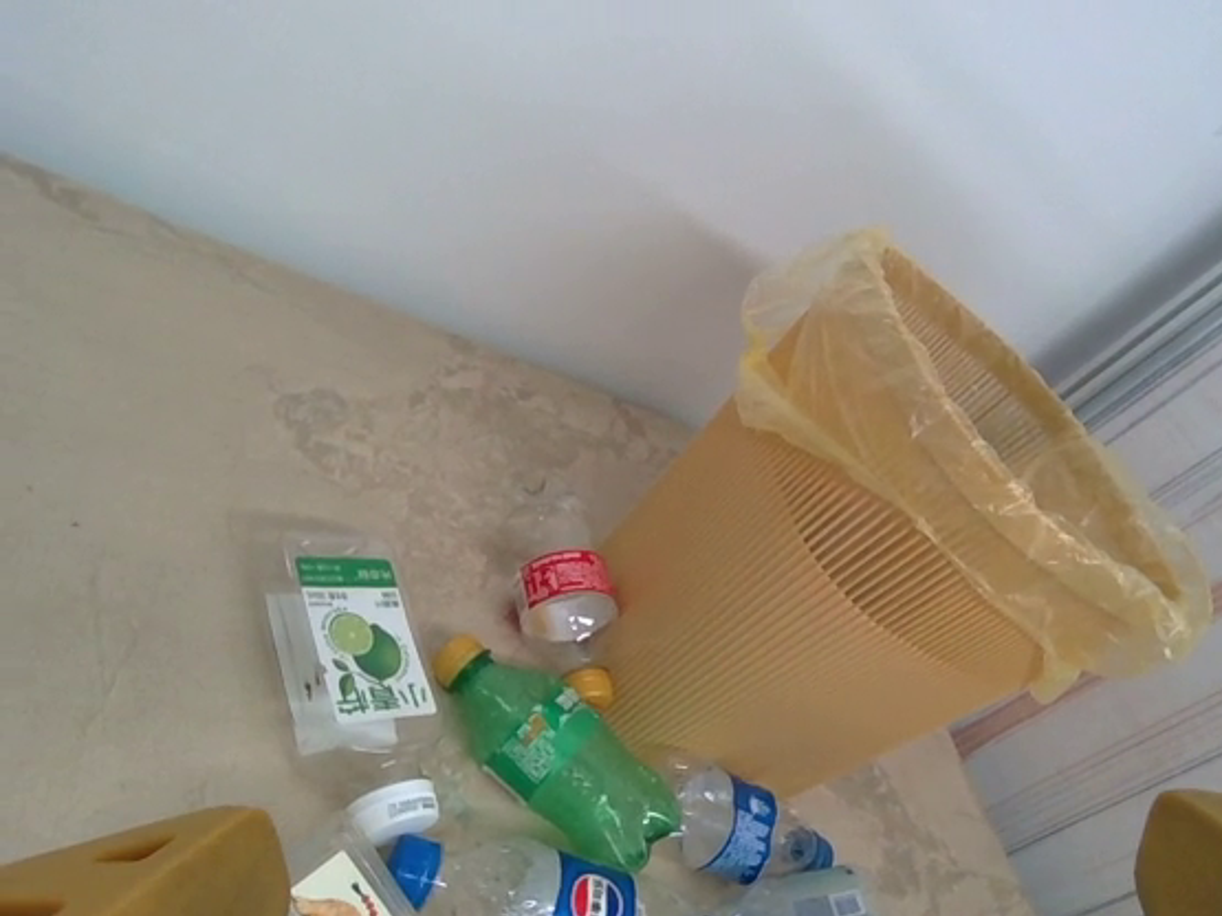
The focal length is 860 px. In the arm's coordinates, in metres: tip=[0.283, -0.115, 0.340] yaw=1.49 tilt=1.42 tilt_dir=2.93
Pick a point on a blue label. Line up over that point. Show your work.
Blue label: at (577, 908)
Going straight down, the gripper lands: below the picture
Offset right in the picture ~ 0.149 m
Offset up in the picture ~ 0.150 m
Picture right, in the arm's axes = (cos(yaw), sin(yaw)) = (cos(1.49), sin(1.49)) = (0.081, 0.997)
Picture up, in the arm's axes = (-sin(yaw), cos(yaw)) = (-0.997, 0.081)
Move = offset right * picture right + offset up * picture up = 0.149 * (0.081, 0.997) + 0.150 * (-0.997, 0.081) = (-0.137, 0.161) m
Target = tip + move = (0.283, -0.115) + (-0.137, 0.161) = (0.146, 0.046) m
Distance to move = sqrt((-0.137)**2 + 0.161**2) = 0.211 m
Lined up to begin with (within 0.02 m)? 0.211 >= 0.02, so no
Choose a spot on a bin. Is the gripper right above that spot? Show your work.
Bin: at (815, 595)
Going straight down, the gripper lands: below the picture
Offset right in the picture ~ 0.188 m
Offset up in the picture ~ 0.279 m
Picture right, in the arm's axes = (cos(yaw), sin(yaw)) = (cos(1.49), sin(1.49)) = (0.081, 0.997)
Picture up, in the arm's axes = (-sin(yaw), cos(yaw)) = (-0.997, 0.081)
Move = offset right * picture right + offset up * picture up = 0.188 * (0.081, 0.997) + 0.279 * (-0.997, 0.081) = (-0.263, 0.210) m
Target = tip + move = (0.283, -0.115) + (-0.263, 0.210) = (0.020, 0.095) m
Distance to move = sqrt((-0.263)**2 + 0.210**2) = 0.337 m
Lined up (within 0.02 m)? 0.337 >= 0.02, so no
